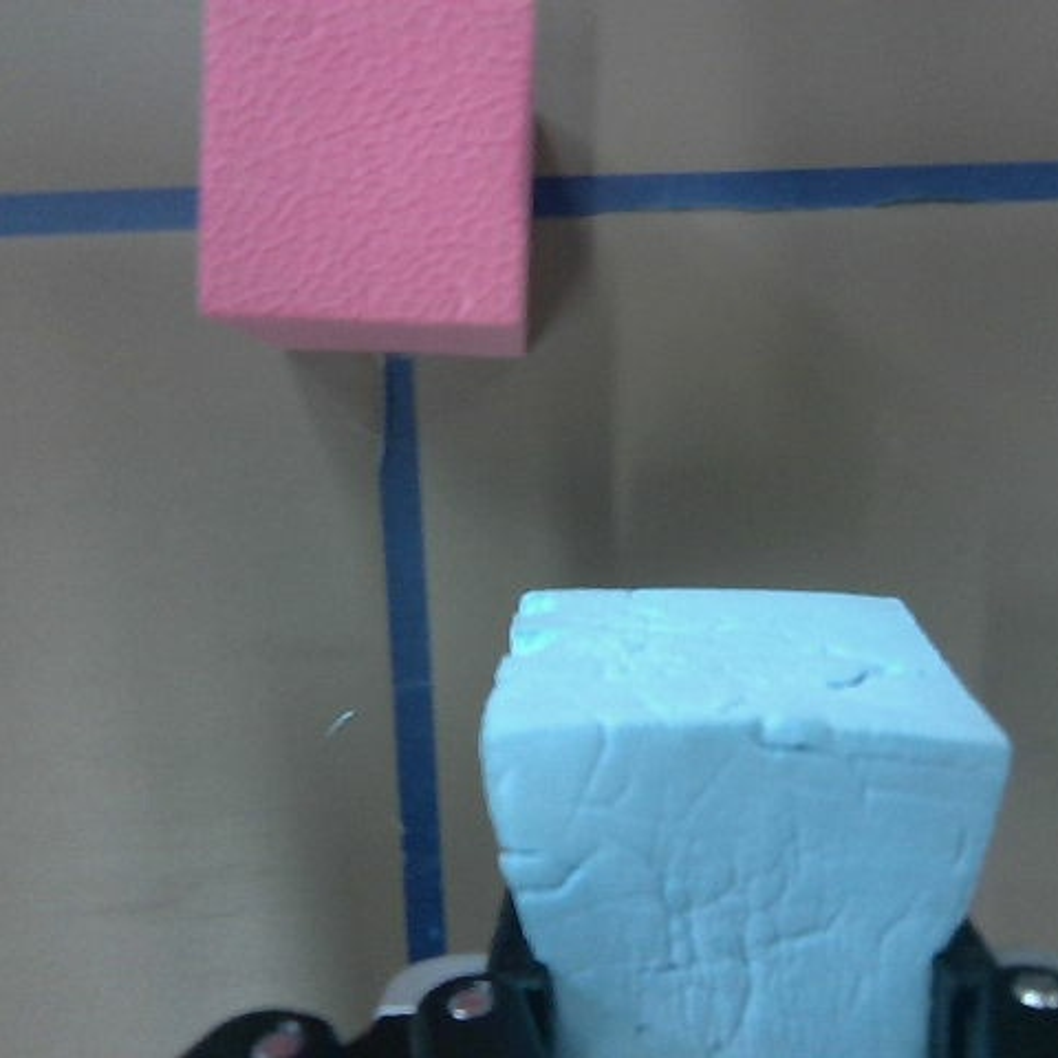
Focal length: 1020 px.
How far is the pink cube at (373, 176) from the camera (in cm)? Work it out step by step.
True size ≈ 6.2 cm
Edges: (199, 174), (532, 178)
Apparent size = √((532 - 199)² + (178 - 174)²) = 333 px
Distance = focal length × true size / apparent size = 1020 × 6.2 / 333 = 19.0 cm
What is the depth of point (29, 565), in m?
0.247
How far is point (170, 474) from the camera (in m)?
0.249
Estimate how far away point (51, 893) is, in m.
0.253
